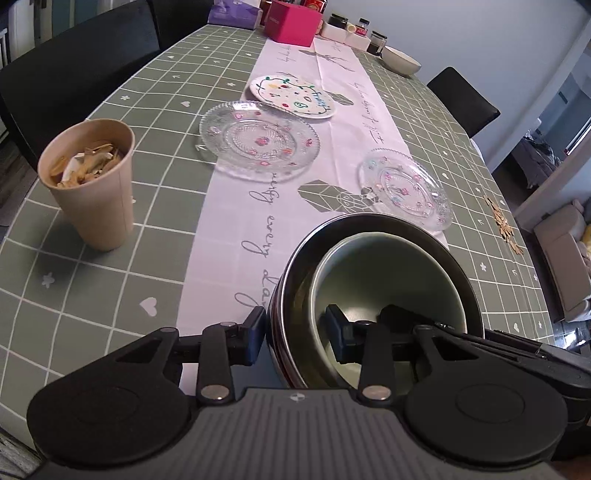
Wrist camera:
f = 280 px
Input: What's the as-the-crow-flies distance from point 267,129 to point 201,348?
a) 6.6 inches
b) 12.3 inches
Output: b)
Input: What's the as-the-crow-flies distance from point 391,36 to point 470,277?
a) 42.5 inches
b) 84.5 inches
Output: a)
Input: What's the as-the-crow-flies distance from point 140,234 to point 276,329?
a) 11.7 inches
b) 6.5 inches
Output: b)
Input: Depth of point 140,234 from the viewer?
a) 8.3 inches
b) 3.8 inches
Output: a)
Input: Tell me the distance between the camera and point 201,348.
a) 3.3 inches
b) 6.0 inches
Output: a)
